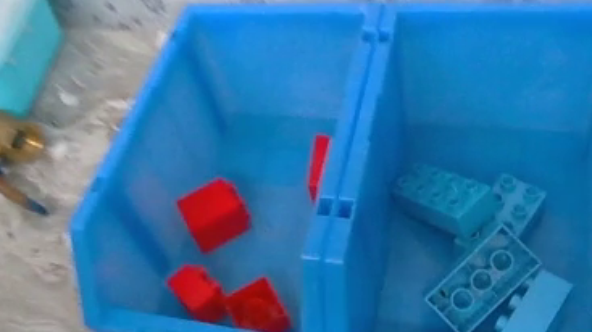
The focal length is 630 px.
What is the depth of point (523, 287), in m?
0.37
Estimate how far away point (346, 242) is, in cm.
31.6
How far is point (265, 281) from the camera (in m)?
0.41
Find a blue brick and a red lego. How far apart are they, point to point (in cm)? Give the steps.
Blue brick: pixel (484, 279), depth ≈ 37.7 cm
Red lego: pixel (216, 215), depth ≈ 44.4 cm
Difference in the image plane ≈ 16.8 cm
Depth difference = 44.4 − 37.7 = 6.7 cm
Total distance = √(difference in the image plane² + depth difference²) = √(16.8² + 6.7²) = 18.1 cm
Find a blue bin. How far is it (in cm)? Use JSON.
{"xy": [481, 91], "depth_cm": 45.2}
